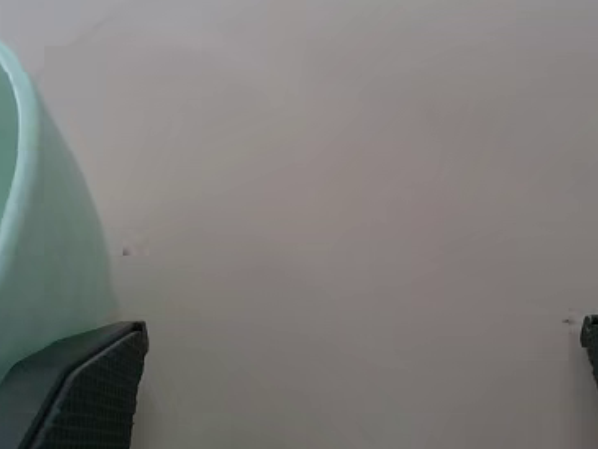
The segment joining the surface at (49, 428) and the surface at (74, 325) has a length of 3.0 centimetres.
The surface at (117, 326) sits 8.8 centimetres from the camera.
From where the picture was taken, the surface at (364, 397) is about 10.6 centimetres away.
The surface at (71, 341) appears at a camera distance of 8.0 centimetres.
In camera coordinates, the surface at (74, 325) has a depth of 9.3 centimetres.
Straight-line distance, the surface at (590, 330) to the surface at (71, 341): 7.6 centimetres.
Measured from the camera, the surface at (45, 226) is 8.7 centimetres away.
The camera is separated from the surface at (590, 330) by 9.9 centimetres.
